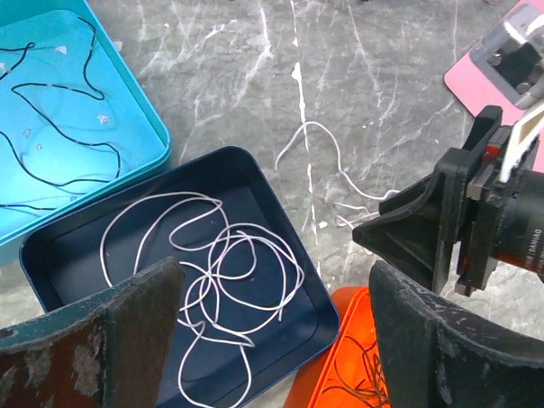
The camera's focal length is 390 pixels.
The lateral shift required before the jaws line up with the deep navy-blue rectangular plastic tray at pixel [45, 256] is 0.187 metres left.
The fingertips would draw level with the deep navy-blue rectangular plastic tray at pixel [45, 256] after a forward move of 0.086 metres.
